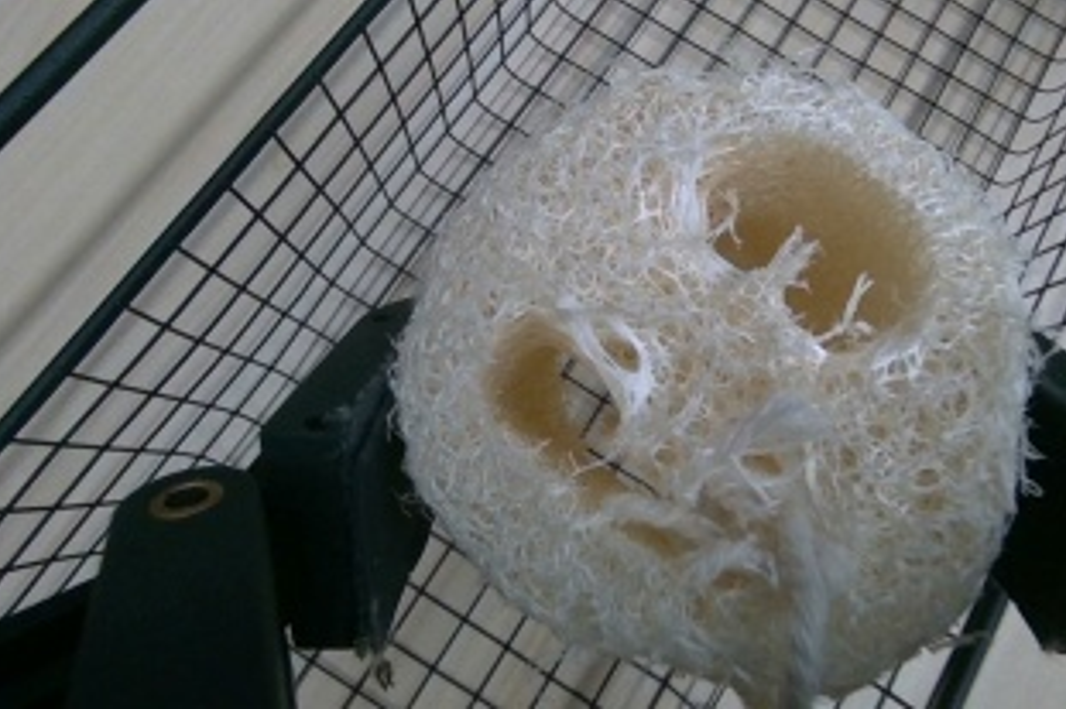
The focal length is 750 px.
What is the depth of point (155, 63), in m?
0.208
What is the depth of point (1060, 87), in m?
0.232
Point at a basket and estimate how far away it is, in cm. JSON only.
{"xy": [1036, 15], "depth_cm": 24.4}
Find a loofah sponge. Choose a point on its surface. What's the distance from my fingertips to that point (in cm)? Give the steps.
Where the fingertips would meet: at (680, 347), depth ≈ 11.4 cm
Loofah sponge: at (721, 357), depth ≈ 6.7 cm
Ahead = object depth - fingertip depth = 6.7 - 11.4 = -4.7 cm
Right of the fingertips ≈ 0.0 cm
Down from the fingertips ≈ -0.2 cm
Total distance = sqrt(ahead^2 + right^2 + down^2) = sqrt((-4.7)^2 + 0.0^2 + (-0.2)^2) = 4.7 cm
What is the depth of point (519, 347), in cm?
6.9
